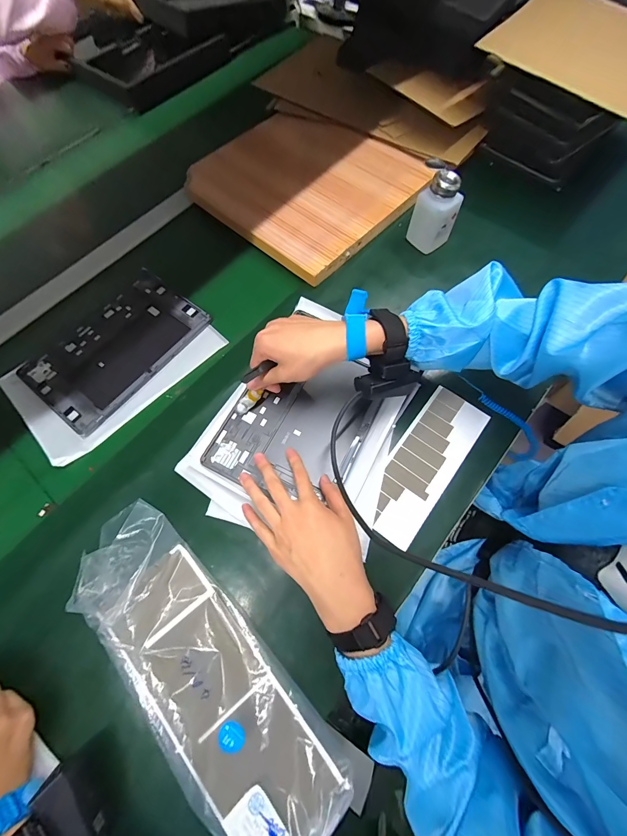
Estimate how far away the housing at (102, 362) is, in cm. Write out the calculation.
Edges: (48, 407), (173, 291)
Actual size ≈ 26.4 cm
Size in pixels = √((173 - 48)² + (407 - 291)²) = 171 px
Focal length ≈ 330 px
Depth = focal length × actual size / size in pixels = 330 × 26.4 / 171 = 50.9 cm
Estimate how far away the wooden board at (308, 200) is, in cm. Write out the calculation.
Edges: (185, 187), (430, 171)
Actual size ≈ 44.5 cm
Size in pixels = √((430 - 185)² + (187 - 171)²) = 246 px
Depth = focal length × actual size / size in pixels = 330 × 44.5 / 246 = 59.7 cm
